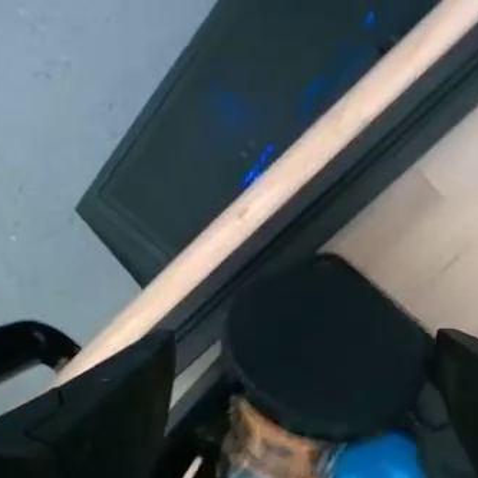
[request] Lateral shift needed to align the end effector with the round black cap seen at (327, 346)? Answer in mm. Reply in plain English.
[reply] Close to 5 millimetres to the right.
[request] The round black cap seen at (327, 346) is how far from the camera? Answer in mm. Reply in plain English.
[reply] The depth is 105 millimetres.
